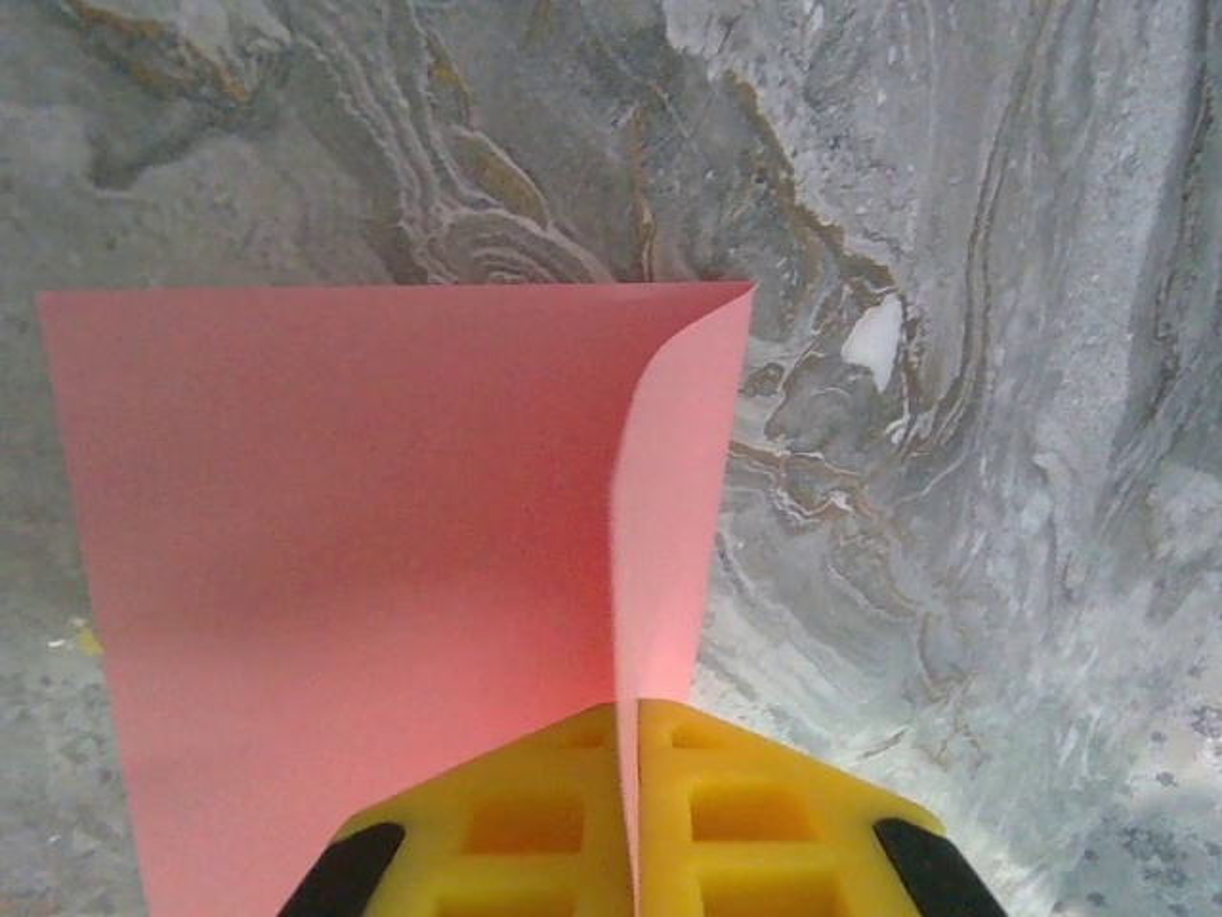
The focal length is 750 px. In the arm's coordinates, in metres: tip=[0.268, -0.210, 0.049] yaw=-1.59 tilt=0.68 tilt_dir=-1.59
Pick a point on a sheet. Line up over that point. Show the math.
Sheet: pixel (382, 535)
Spot straight below the gripper: (509, 626)
Gap right in the image ~ -0.015 m
Gap up in the image ~ 0.021 m
Image right, in the arm's axes = (cos(yaw), sin(yaw)) = (cos(-1.59), sin(-1.59)) = (-0.019, -1.000)
Image up, in the arm's axes = (-sin(yaw), cos(yaw)) = (1.000, -0.019)
Move = gap right * image right + gap up * image up = -0.015 * (-0.019, -1.000) + 0.021 * (1.000, -0.019) = (0.021, 0.015) m
Target = tip + move = (0.268, -0.210) + (0.021, 0.015) = (0.289, -0.195) m
Distance to move = sqrt(0.021**2 + 0.015**2) = 0.026 m
Lined up before the move (within 0.02 m)? 0.026 >= 0.02, so no
